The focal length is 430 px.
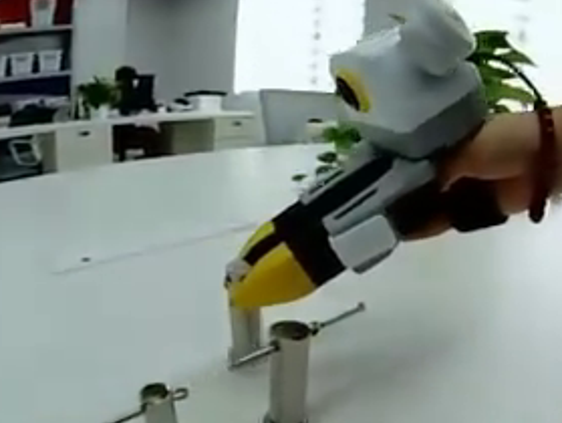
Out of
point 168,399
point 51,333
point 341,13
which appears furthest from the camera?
point 341,13

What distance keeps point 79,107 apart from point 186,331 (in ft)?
11.289

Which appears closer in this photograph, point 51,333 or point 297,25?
point 51,333

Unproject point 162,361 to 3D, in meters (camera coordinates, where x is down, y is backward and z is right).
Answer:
(0.101, -0.269, -0.081)

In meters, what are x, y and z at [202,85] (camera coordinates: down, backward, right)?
(-1.596, -5.150, -0.979)

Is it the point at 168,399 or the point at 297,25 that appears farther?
the point at 297,25

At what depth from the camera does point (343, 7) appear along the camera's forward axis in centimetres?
328.8

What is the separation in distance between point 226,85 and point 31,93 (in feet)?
7.725

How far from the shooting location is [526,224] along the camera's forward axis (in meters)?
0.642

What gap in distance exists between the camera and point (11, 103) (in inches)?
163.48

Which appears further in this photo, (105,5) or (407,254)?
(105,5)

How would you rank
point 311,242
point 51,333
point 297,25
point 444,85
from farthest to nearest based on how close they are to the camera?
point 297,25 → point 51,333 → point 311,242 → point 444,85

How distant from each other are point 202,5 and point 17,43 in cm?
236.9

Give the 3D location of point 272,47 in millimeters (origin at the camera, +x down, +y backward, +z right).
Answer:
(-1661, -4082, -82)

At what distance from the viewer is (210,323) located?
32.1 cm

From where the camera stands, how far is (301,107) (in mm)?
1827

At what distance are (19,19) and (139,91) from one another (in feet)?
7.908

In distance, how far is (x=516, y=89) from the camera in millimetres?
701

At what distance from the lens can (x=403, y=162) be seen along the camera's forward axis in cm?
22.6

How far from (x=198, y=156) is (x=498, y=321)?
36.99 inches

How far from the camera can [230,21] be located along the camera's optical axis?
456.7 cm

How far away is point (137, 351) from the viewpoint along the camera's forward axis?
0.278m

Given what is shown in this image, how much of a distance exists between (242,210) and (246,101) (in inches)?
148.26
